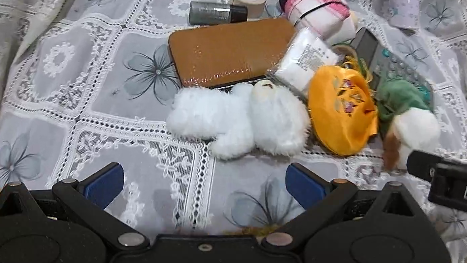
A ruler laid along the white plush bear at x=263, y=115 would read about 11.4 centimeters.
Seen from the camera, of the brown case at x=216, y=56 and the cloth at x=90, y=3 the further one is the cloth.
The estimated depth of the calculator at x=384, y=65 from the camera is 25.9 centimeters.
